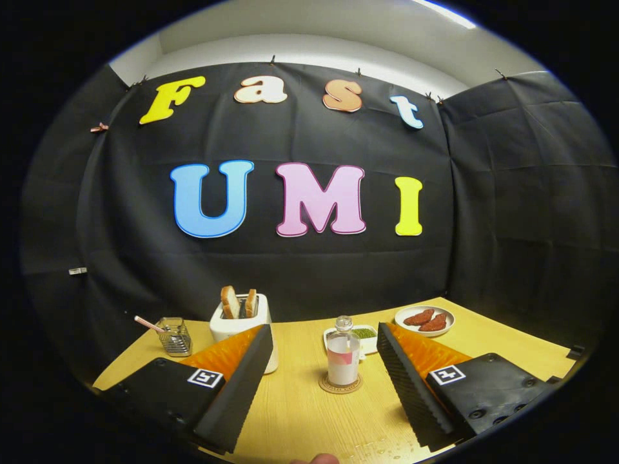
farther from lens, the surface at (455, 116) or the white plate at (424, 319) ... The surface at (455, 116)
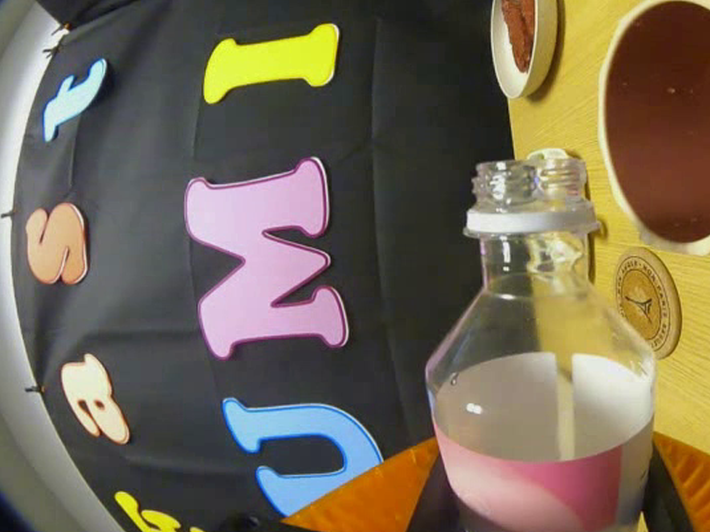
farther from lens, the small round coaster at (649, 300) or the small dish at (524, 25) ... The small dish
